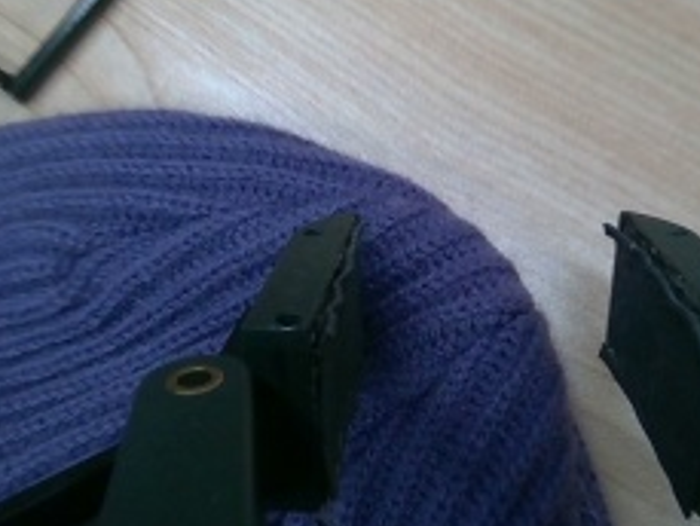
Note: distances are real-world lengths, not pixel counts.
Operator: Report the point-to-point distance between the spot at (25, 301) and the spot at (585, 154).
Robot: about 10.7 cm
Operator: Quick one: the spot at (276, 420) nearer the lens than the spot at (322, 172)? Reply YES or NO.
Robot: YES
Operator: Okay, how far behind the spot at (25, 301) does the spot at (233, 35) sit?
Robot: about 2.5 cm
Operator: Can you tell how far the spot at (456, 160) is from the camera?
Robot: about 13.3 cm
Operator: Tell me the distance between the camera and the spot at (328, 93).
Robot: about 14.2 cm
